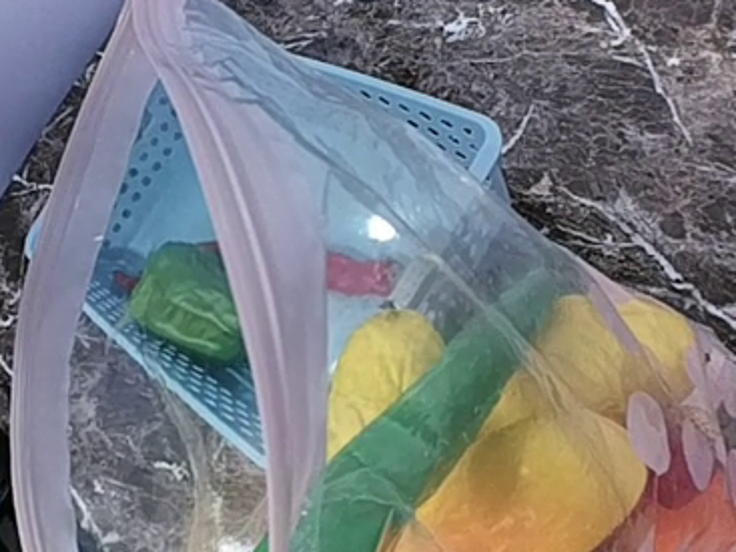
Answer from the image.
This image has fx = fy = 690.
What distance is point (245, 464) from the camera at?
0.417m.

does point (592, 241) sit further than 0.2m away from the lens
Yes.

Which one's nearer, point (17, 11) or point (698, 179)?
Point (698, 179).

How far is point (538, 91) from where the picture was taken?
0.438m.

